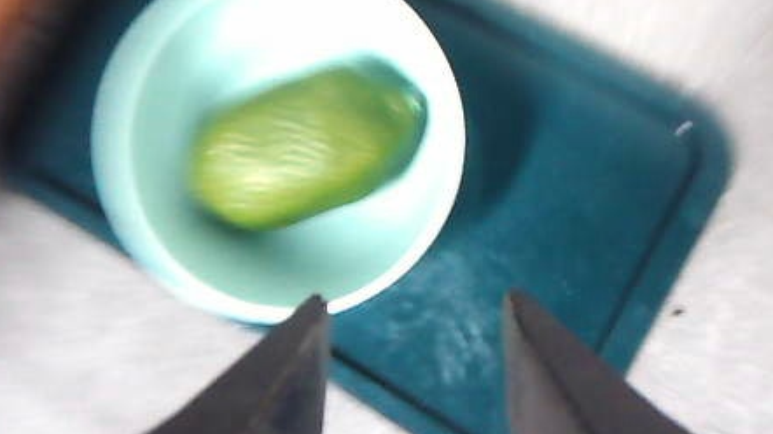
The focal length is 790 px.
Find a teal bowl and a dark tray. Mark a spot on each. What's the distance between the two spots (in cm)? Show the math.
Teal bowl: at (252, 20), depth: about 28.7 cm
Dark tray: at (595, 177), depth: about 30.1 cm
Gap in the image plane: about 14.1 cm
Depth gap = 30.1 - 28.7 = 1.4 cm
Straight-line distance = sqrt(gap in the image plane^2 + depth gap^2) = sqrt(14.1^2 + 1.4^2) = 14.2 cm
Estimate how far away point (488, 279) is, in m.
0.301
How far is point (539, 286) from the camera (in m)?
0.299
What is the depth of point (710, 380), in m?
0.292
